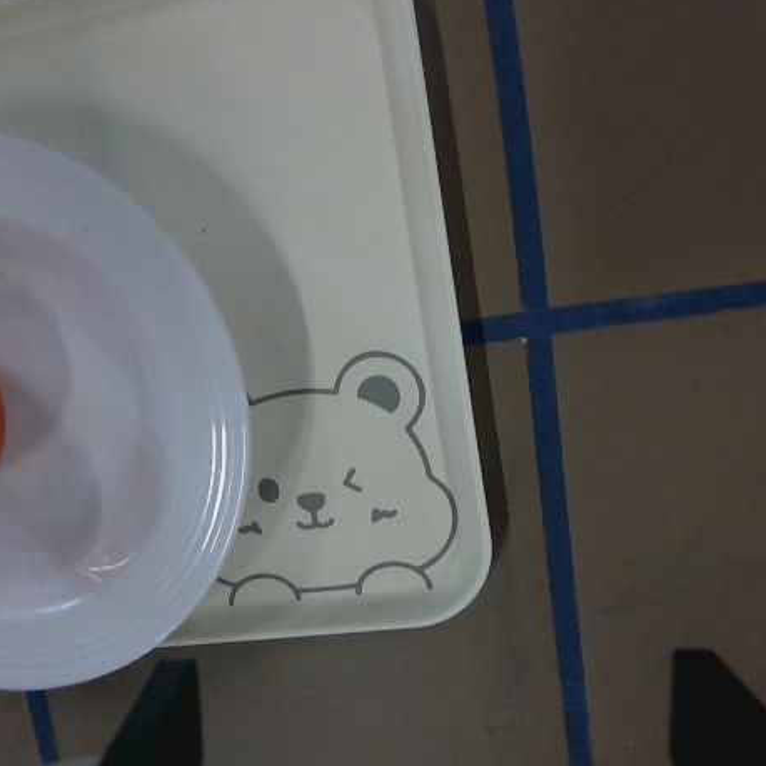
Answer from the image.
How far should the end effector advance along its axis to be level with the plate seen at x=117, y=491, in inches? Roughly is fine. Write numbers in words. Seven inches.
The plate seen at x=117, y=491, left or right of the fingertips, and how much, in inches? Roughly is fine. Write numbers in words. Five inches left.
